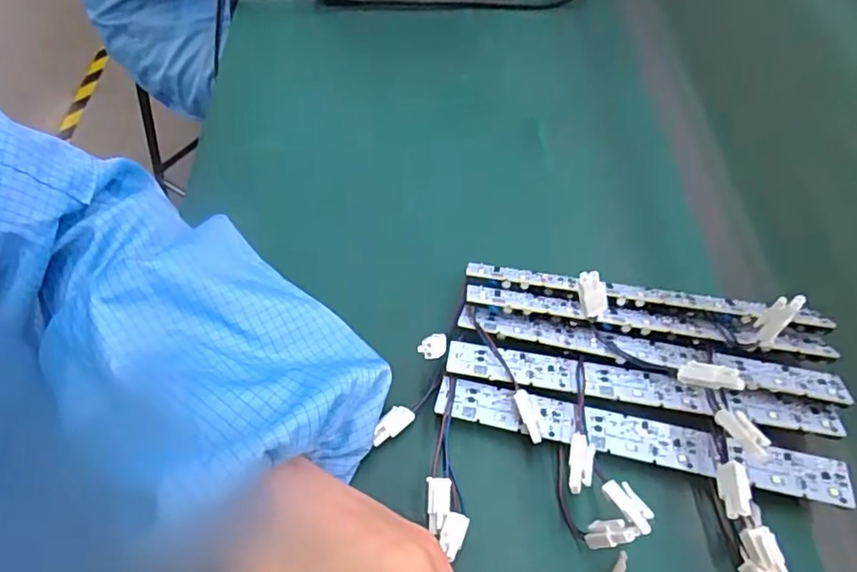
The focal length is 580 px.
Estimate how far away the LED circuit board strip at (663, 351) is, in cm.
30.5
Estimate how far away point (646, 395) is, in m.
0.294
